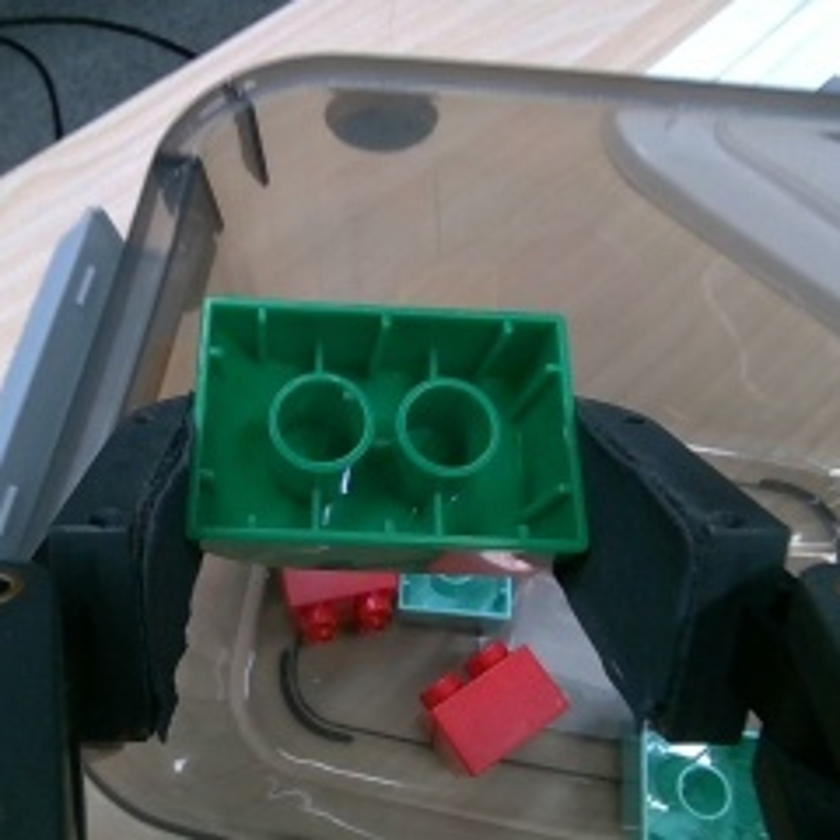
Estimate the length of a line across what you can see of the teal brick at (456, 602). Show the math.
Physical span: about 3.3 cm
Edges: (397, 602), (512, 602)
Span in the image = 512 - 397 = 115 px
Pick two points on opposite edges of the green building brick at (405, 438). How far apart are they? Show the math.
Physical span: about 4.8 cm
Edges: (193, 429), (574, 446)
Span in the image = sqrt((574 - 193)^2 + (446 - 429)^2) = 381 px
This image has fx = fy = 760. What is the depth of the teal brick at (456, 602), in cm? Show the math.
Distance = focal length * physical span / span in the image = 760 * 3.3 / 115 = 21.8 cm
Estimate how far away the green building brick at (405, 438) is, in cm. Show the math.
Distance = focal length * physical span / span in the image = 760 * 4.8 / 381 = 9.6 cm
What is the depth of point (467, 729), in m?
0.20
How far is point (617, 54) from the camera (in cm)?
34.2
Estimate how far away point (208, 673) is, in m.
0.23
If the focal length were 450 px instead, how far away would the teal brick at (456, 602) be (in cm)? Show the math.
Distance = focal length * physical span / span in the image = 450 * 3.3 / 115 = 12.9 cm
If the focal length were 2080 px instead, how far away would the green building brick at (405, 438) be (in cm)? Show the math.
Distance = focal length * physical span / span in the image = 2080 * 4.8 / 381 = 26.2 cm
